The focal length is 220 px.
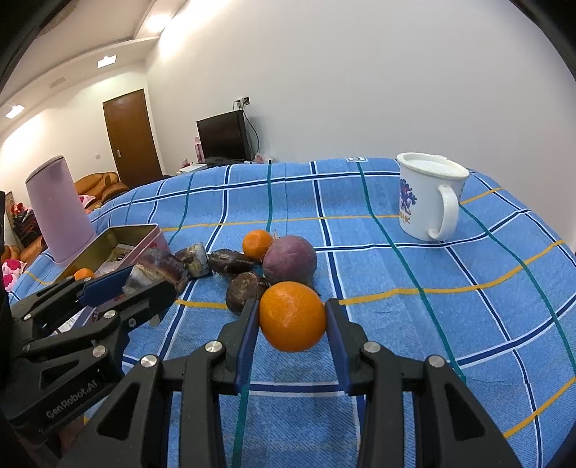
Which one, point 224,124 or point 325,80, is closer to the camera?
point 325,80

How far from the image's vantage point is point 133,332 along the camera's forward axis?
6.71 inches

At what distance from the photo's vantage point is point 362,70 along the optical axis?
0.868 meters

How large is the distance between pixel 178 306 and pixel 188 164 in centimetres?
255.4

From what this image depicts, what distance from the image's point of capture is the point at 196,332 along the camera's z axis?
17.3 cm

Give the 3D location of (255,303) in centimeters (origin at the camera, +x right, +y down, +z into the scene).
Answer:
(-1.9, 3.0, 11.5)

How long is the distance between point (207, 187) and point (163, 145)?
398.3cm

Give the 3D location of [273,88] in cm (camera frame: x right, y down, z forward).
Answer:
(-12.7, -116.7, 130.0)

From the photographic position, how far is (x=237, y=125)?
1.547 metres

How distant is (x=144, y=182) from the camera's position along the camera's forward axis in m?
3.525

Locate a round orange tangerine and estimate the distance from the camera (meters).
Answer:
(292, 321), 0.103 meters

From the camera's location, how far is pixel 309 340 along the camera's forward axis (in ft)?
0.339

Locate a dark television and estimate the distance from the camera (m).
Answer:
(223,135), 1.722 m

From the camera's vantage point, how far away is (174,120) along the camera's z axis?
2.510m

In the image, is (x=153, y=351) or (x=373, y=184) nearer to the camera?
(x=153, y=351)

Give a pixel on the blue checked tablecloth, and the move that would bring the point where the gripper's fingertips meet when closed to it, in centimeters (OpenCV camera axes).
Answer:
(396, 274), offset (10.3, -1.1, 7.0)

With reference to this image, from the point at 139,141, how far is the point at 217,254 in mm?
4556

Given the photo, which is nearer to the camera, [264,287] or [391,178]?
[264,287]

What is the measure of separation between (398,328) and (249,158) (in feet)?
5.938

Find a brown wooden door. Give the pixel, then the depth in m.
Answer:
(131, 135), 2.962 m

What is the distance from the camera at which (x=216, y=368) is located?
0.227 ft

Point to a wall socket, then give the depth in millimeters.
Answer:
(242,102), 1529 millimeters

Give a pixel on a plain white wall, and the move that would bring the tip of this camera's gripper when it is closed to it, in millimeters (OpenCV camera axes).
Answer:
(360, 90), offset (386, -911, 824)
